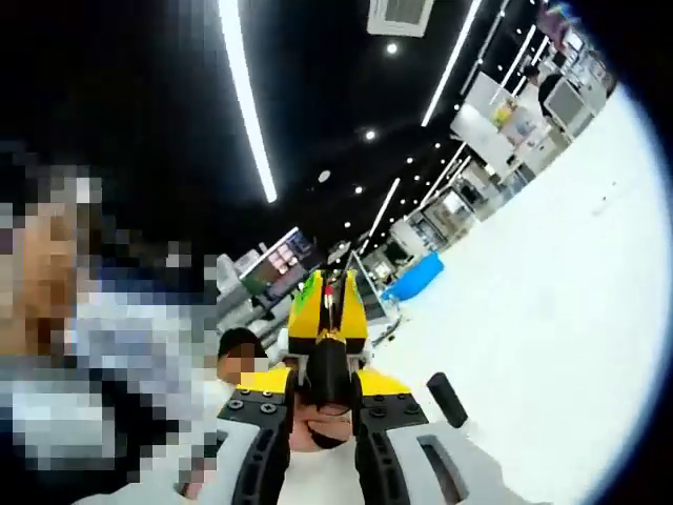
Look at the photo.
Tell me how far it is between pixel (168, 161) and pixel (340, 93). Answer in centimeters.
226.6 cm.
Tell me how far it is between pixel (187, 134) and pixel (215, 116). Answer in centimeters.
33.7 cm.
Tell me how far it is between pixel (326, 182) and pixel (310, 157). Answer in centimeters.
77.1 cm.
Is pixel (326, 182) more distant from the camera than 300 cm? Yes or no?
Yes.
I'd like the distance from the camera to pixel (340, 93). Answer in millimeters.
2284 mm.
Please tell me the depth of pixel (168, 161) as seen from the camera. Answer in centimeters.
174.8 cm.
